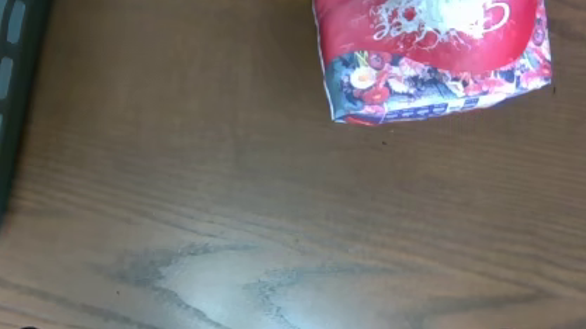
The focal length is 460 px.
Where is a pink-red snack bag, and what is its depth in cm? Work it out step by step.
Position in the image: (432, 9)
Endpoints: (320, 35), (545, 10)
Size in the image = √((545 − 320)² + (35 − 10)²) = 226 px
Real size ≈ 13.4 cm
Distance = focal length × real size / size in the image = 460 × 13.4 / 226 = 27.3 cm
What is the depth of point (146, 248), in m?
0.34
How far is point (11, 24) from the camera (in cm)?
28.3
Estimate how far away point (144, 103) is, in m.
0.34
